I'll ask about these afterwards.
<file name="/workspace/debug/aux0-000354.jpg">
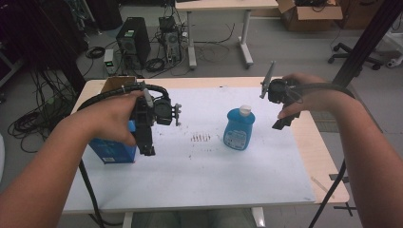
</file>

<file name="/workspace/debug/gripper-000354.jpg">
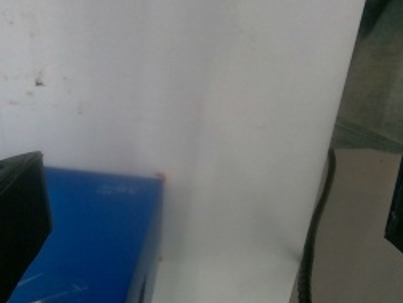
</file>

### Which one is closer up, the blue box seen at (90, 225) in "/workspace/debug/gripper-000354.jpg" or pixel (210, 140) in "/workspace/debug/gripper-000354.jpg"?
blue box seen at (90, 225) in "/workspace/debug/gripper-000354.jpg"

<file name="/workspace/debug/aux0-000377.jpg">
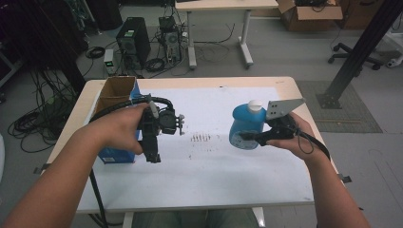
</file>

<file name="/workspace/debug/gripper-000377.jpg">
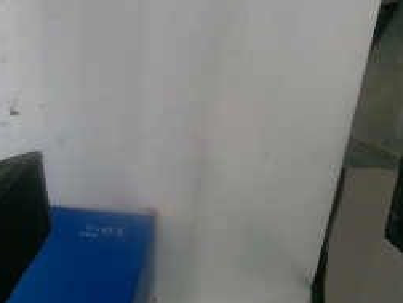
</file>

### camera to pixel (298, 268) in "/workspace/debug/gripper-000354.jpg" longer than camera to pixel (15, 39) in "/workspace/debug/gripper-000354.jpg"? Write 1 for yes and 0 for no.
1

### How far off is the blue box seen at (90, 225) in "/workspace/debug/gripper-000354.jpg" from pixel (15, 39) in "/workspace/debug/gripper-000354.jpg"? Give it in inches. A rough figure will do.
7

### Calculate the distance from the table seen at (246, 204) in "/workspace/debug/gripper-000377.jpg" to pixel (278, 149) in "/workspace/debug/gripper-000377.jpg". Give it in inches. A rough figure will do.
2

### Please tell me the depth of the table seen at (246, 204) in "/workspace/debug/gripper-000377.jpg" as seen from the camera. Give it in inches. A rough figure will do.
11

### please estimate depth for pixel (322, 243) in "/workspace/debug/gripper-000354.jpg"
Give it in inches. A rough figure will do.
44

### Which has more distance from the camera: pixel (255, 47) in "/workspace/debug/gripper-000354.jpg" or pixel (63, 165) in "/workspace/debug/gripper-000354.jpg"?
pixel (63, 165) in "/workspace/debug/gripper-000354.jpg"

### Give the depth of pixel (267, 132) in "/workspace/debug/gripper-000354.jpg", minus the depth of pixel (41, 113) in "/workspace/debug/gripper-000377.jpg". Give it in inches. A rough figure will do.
2

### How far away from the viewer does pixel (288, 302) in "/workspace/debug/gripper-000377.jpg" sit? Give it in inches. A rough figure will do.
13

